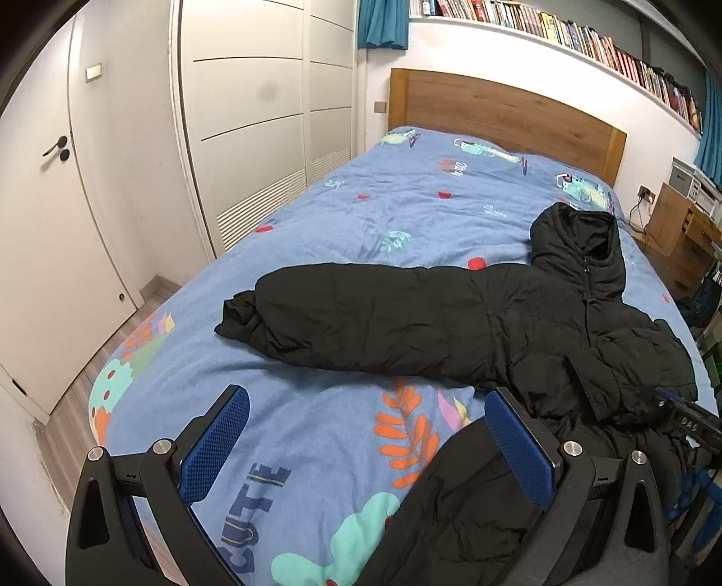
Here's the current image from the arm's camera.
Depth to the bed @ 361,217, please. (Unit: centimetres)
62.7 cm
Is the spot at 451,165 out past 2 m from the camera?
no
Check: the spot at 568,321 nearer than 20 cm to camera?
no
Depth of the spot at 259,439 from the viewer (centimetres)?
28.1 cm
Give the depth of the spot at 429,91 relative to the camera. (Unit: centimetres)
131.7 cm
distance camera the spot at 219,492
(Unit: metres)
0.229 m
